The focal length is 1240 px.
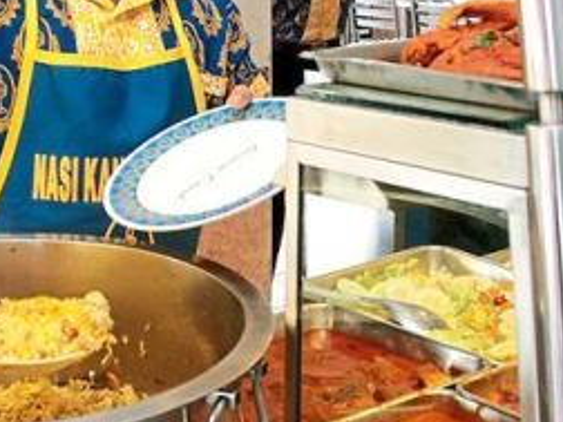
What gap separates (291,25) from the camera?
5968 mm

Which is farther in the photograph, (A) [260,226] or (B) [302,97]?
(A) [260,226]

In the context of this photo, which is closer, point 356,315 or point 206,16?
point 356,315

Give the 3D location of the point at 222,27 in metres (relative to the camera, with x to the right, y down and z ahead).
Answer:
(-0.12, -0.38, 2.56)

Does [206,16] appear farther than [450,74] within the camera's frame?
Yes

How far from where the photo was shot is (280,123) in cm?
191

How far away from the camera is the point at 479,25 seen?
4.81ft

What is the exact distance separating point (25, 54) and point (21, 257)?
25.8 inches

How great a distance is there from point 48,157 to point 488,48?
1174 millimetres

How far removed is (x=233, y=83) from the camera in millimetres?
2577

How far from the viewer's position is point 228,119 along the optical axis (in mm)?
1927

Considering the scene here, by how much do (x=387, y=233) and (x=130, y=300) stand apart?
43 cm

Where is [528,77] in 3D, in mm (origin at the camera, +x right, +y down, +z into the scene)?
(245, -133, 1237)

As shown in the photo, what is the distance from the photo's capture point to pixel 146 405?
4.08 ft

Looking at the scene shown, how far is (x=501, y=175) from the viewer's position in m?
1.26

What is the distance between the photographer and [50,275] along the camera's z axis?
180 cm

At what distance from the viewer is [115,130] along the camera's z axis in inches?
93.9

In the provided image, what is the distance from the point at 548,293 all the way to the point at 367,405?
45 centimetres

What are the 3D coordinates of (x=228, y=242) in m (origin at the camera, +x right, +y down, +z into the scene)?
(-0.21, 0.12, 4.97)

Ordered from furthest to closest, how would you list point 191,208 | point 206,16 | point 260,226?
point 260,226 → point 206,16 → point 191,208

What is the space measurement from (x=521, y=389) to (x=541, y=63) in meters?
0.34

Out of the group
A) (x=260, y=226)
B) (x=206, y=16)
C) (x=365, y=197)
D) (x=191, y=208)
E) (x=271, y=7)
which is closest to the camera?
(x=365, y=197)

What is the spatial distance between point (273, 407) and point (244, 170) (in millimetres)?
340
